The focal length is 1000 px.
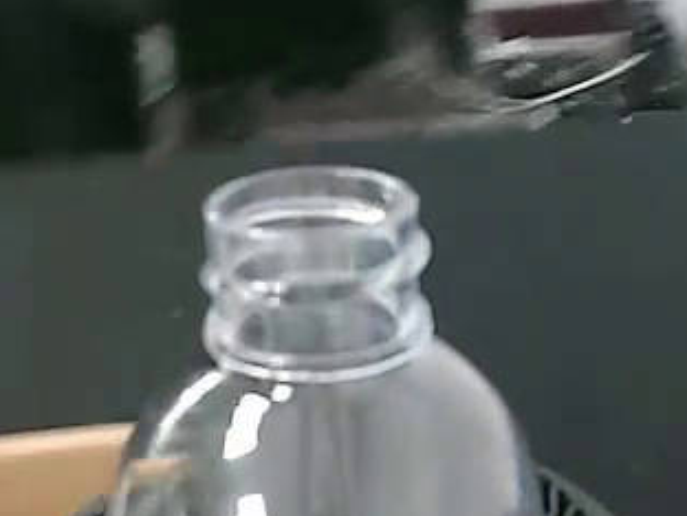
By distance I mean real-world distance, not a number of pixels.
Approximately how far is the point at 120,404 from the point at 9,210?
0.402 feet

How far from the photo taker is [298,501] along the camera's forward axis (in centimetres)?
9.7

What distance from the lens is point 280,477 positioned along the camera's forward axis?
9.8 centimetres

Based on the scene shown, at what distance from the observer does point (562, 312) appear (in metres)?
0.372

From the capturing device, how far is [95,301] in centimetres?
40.4

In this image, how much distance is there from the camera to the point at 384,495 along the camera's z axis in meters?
0.098

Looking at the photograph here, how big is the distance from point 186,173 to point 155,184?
0.047ft

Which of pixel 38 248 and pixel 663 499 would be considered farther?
pixel 38 248

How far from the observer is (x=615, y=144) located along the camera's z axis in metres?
0.433

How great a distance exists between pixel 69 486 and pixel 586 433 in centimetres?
17.2

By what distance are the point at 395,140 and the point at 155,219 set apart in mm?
112

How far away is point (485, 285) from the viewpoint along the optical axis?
15.17 inches

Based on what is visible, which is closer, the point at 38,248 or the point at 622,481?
the point at 622,481

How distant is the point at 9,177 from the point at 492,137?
216 millimetres

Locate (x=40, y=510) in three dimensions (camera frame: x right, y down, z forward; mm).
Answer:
(-99, 82, 326)

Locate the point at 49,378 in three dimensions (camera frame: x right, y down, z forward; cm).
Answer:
(-11.0, 4.5, 37.8)

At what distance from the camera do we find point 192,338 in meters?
0.385

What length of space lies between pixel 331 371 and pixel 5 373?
311mm

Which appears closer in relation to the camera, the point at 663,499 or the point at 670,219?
the point at 663,499

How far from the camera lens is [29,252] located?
423 mm

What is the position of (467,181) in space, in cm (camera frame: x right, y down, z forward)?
(5.3, -3.2, 42.7)
